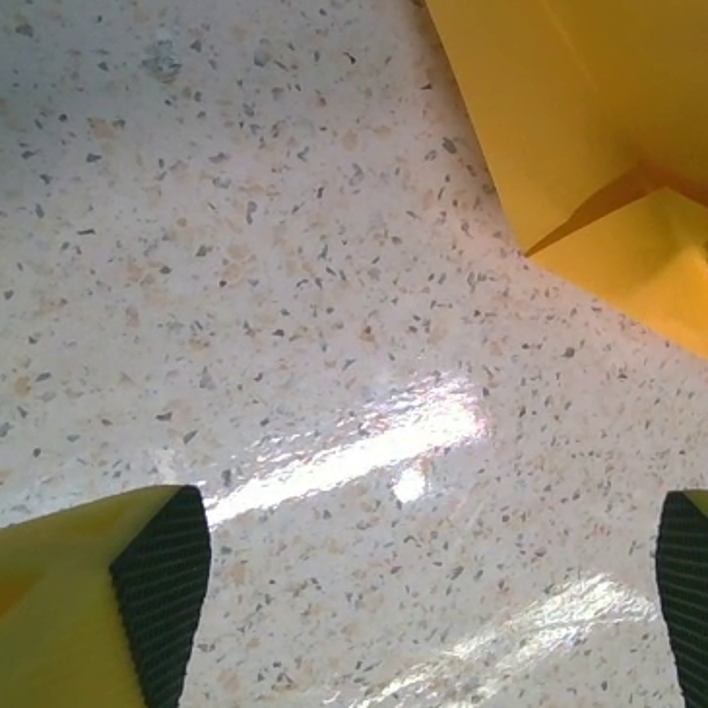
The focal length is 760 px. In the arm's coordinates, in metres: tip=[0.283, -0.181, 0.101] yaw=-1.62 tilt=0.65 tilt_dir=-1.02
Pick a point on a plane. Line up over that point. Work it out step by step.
Plane: at (615, 37)
Where the gripper would land: (217, 355)
Offset right in the image ≈ 0.092 m
Offset up in the image ≈ 0.074 m
Image right, in the arm's axes = (cos(yaw), sin(yaw)) = (cos(-1.62), sin(-1.62)) = (-0.049, -0.999)
Image up, in the arm's axes = (-sin(yaw), cos(yaw)) = (0.999, -0.049)
Move = offset right × image right + offset up × image up = 0.092 × (-0.049, -0.999) + 0.074 × (0.999, -0.049) = (0.069, -0.096) m
Target = tip + move = (0.283, -0.181) + (0.069, -0.096) = (0.352, -0.277) m
Distance to move = √(0.069² + (-0.096)²) = 0.118 m
Lined up to begin with (within 0.02 m)? 0.118 ≥ 0.02, so no
